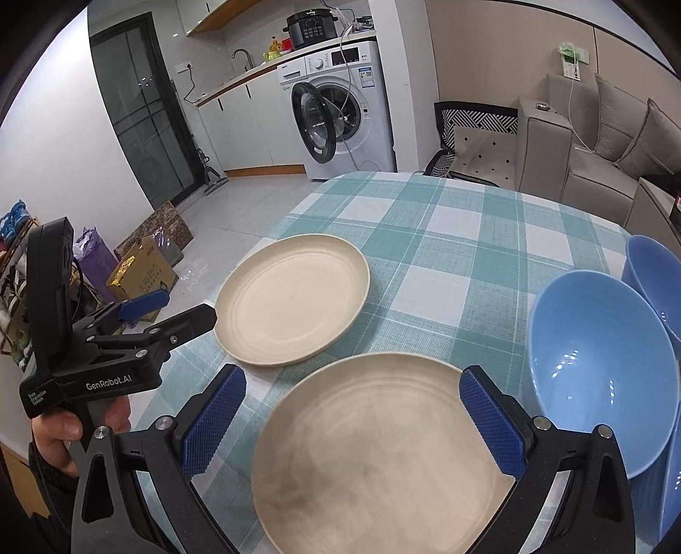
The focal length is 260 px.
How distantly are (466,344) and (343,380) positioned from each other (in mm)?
122

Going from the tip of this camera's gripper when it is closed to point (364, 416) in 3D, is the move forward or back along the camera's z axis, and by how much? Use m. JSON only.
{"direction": "forward", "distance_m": 0.071}

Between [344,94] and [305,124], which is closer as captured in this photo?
[344,94]

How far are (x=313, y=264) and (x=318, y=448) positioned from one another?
0.742ft

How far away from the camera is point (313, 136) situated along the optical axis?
4.141ft

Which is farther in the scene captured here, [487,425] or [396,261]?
[396,261]

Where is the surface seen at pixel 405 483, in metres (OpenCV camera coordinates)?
(0.041, 0.144, 0.158)

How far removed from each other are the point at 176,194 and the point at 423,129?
2118 millimetres

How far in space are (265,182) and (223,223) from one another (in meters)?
0.53

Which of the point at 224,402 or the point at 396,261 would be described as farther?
the point at 396,261

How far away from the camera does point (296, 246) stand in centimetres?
35.5

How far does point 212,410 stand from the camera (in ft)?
0.25

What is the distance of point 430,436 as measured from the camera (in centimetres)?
17.8

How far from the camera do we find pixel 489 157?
4.515ft

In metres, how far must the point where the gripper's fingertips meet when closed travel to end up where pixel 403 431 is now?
0.10

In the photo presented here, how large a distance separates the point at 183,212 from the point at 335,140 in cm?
171.2

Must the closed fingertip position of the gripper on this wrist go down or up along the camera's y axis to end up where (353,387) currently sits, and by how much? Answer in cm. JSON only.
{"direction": "down", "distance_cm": 4.2}

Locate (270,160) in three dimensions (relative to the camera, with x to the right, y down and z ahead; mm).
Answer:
(-649, -1065, 1800)

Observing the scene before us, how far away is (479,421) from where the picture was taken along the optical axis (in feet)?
0.28

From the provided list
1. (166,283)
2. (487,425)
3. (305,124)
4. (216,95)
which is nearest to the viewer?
(487,425)

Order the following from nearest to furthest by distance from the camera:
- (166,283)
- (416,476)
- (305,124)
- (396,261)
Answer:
(416,476) < (396,261) < (166,283) < (305,124)

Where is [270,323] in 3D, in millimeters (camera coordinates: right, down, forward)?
(-95, 32, 293)

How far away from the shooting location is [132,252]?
0.95 m

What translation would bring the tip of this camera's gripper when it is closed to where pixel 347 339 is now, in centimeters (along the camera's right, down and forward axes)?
(-0.6, 0.8, 13.5)

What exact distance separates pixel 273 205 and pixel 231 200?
538 millimetres

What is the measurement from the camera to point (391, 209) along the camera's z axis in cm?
40.7

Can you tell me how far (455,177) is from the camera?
1330mm
